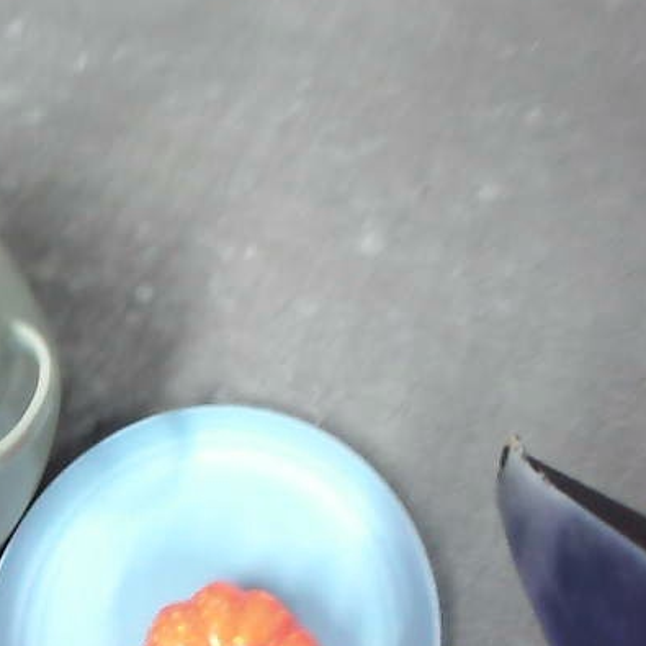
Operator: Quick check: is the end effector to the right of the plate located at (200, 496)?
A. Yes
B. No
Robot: A
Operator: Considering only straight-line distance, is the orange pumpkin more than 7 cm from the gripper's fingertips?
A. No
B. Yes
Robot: B
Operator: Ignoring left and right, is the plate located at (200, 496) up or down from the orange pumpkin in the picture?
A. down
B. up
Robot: B
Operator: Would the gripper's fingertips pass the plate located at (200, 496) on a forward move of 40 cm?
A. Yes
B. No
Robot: A
